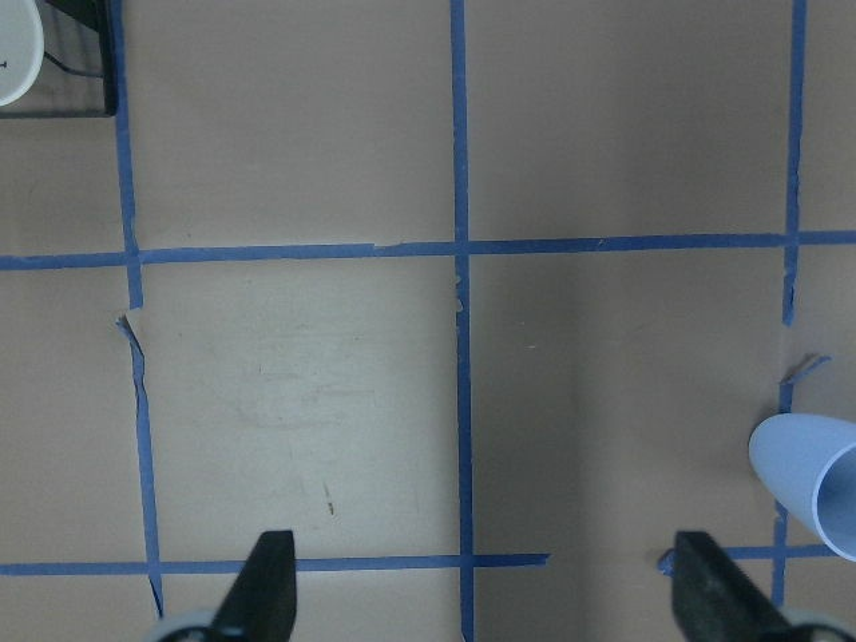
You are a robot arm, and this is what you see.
What side-to-side motion aligns the claw with the cup @ (800, 454)? Right: 22.3cm.
How far forward is the cup @ (800, 454), measured from the fingertips along where the gripper points? About 23.5cm.
